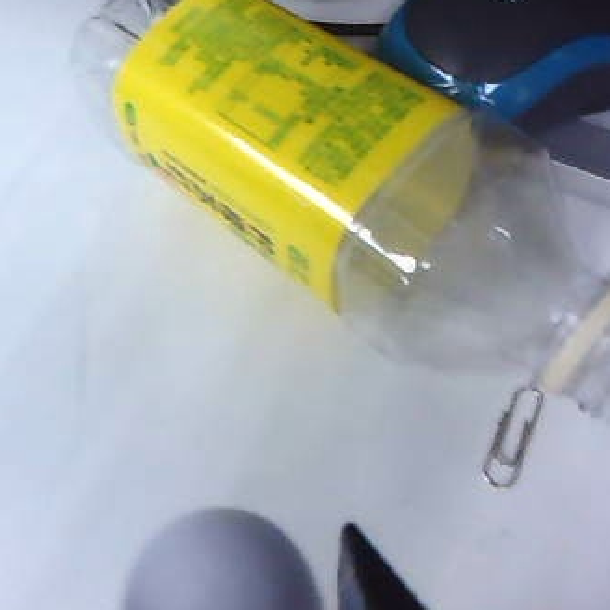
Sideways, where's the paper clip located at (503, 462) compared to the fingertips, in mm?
Right 88 mm

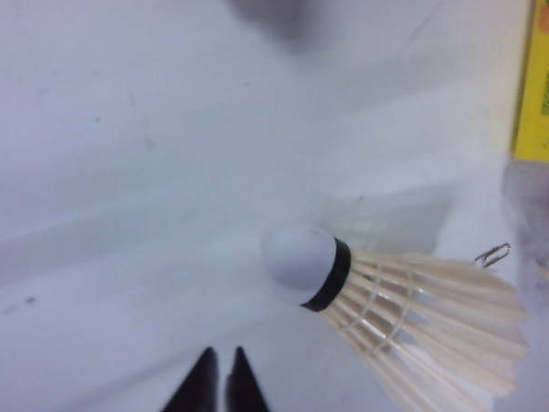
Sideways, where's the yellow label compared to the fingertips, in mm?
Right 127 mm

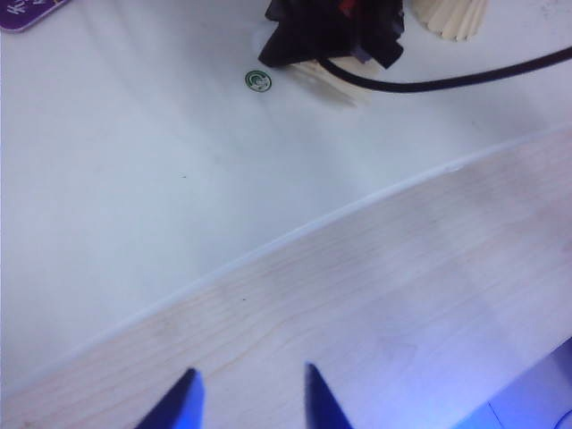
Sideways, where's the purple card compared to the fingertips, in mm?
Left 158 mm

